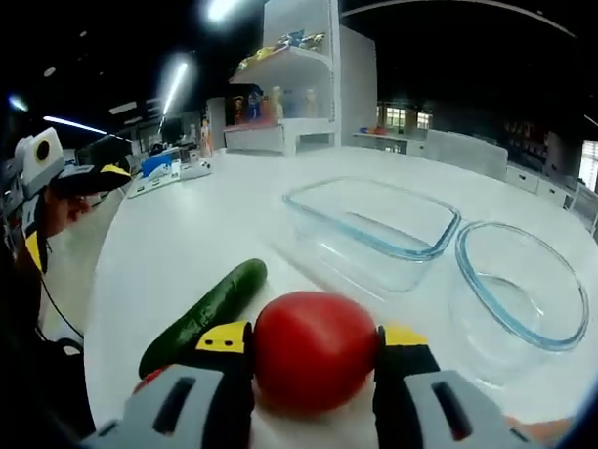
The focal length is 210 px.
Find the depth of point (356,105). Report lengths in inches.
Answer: 105.0
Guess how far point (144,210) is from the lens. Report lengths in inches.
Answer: 16.8
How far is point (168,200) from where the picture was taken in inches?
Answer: 18.9
